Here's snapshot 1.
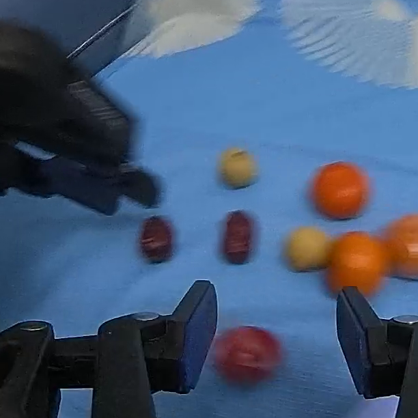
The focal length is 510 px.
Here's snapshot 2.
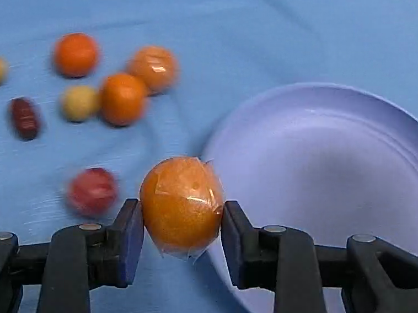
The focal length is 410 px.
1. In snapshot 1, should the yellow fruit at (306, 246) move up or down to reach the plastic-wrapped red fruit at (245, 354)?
Down
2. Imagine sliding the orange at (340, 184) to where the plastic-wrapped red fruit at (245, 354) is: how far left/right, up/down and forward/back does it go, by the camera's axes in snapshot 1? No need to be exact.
Left by 2 inches, down by 3 inches, back by 3 inches
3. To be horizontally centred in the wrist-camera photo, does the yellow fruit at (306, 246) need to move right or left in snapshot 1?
Left
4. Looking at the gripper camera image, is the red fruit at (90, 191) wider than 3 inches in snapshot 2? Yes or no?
No
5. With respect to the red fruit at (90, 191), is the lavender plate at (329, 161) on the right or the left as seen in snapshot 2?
Right
